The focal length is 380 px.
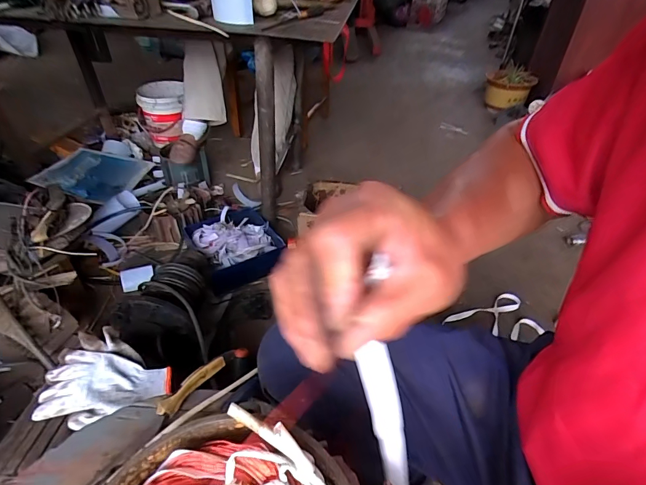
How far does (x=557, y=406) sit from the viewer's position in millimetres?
286

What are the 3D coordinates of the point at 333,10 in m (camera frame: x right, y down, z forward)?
(0.028, -0.606, 0.994)

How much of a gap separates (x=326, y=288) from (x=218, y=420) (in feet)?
0.497

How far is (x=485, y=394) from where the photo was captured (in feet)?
1.337

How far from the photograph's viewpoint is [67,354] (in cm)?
65.1

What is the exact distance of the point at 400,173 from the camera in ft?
5.762

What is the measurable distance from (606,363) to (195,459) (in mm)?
272

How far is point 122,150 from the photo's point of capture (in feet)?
5.333

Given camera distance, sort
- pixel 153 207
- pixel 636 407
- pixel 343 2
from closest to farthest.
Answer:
pixel 636 407 → pixel 343 2 → pixel 153 207

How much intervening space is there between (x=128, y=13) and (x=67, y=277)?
639 millimetres

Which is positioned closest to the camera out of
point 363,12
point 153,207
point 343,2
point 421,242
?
point 421,242

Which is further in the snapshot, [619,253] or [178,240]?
[178,240]

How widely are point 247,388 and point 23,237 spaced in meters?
0.690

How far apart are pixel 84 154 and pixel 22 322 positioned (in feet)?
3.119

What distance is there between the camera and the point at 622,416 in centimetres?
23.5

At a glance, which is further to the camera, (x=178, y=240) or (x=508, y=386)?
(x=178, y=240)

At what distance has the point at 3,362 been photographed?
2.809 feet

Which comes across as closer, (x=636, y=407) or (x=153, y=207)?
(x=636, y=407)

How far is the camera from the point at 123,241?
4.056 feet

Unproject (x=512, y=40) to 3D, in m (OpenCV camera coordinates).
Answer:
(1.125, -1.198, 2.253)

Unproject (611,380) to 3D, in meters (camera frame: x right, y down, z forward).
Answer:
(0.182, 0.087, 0.240)

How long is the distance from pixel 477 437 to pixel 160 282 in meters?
0.730

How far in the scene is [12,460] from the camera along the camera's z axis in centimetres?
52.5
